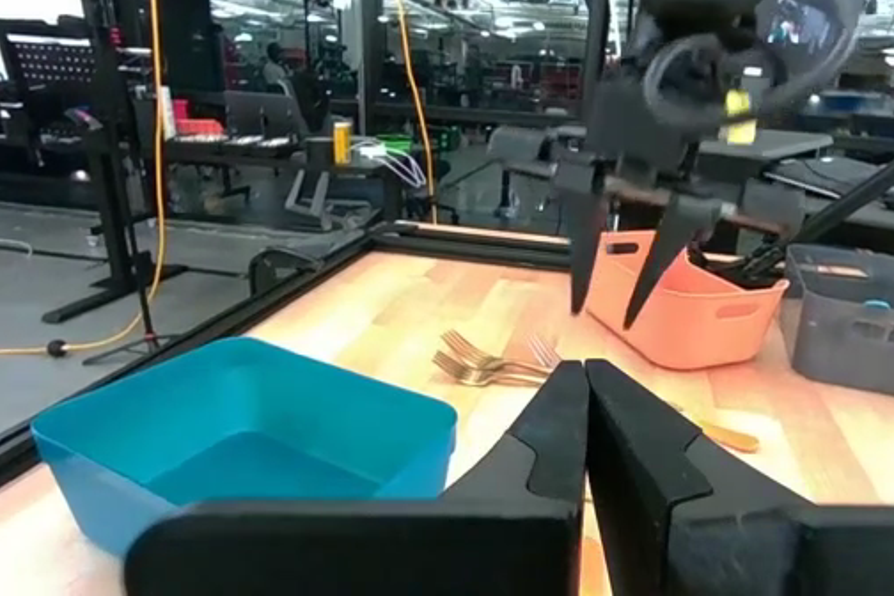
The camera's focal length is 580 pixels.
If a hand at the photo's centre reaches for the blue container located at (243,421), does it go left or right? Left
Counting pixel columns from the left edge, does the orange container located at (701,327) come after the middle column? Yes
